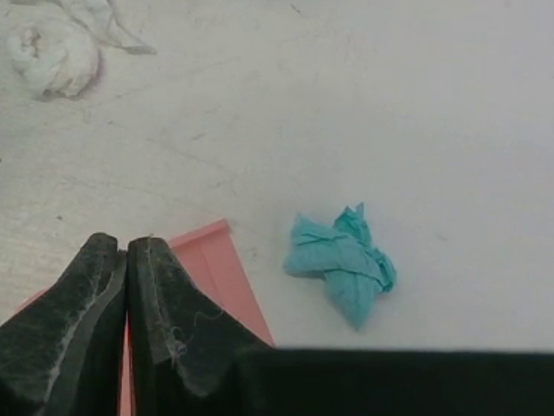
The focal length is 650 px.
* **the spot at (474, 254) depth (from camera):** 343 millimetres.
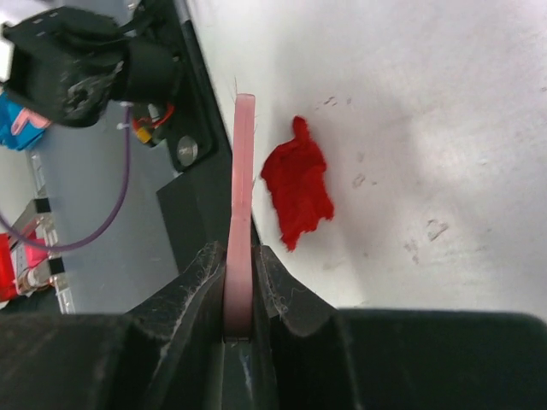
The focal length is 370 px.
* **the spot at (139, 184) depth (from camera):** 462 millimetres.
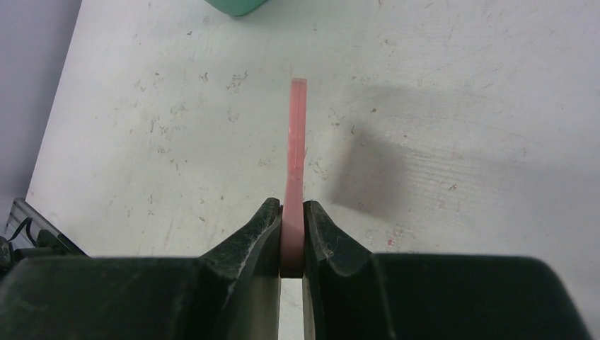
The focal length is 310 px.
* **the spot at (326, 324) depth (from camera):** 60 millimetres.
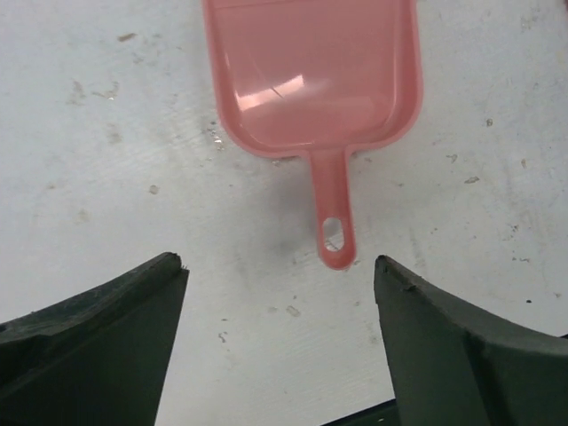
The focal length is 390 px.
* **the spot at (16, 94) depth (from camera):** 281 millimetres.
